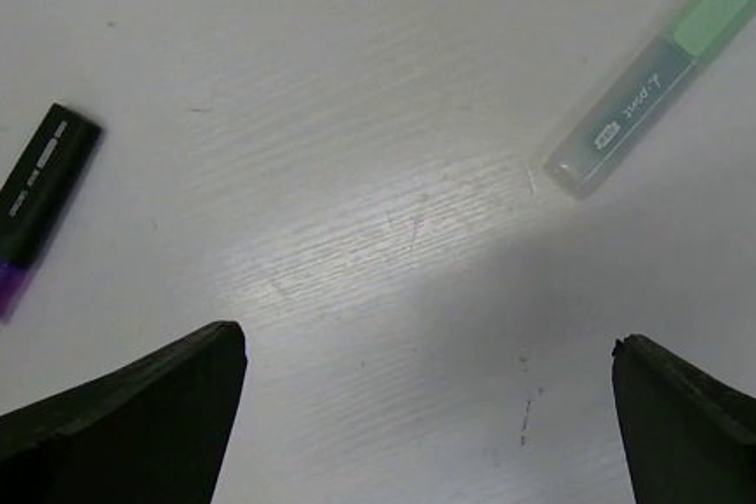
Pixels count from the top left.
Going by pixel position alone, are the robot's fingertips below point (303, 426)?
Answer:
Nope.
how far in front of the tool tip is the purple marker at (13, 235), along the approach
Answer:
Looks like 11.8 centimeters.
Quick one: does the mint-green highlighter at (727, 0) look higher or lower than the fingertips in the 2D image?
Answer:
In the 2D image, the mint-green highlighter at (727, 0) appears higher than the fingertips.
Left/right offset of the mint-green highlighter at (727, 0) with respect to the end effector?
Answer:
Something like 11.7 centimeters right.
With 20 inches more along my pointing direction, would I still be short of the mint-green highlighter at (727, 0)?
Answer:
nope
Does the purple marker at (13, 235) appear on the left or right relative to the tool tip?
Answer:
Confirmed: left.
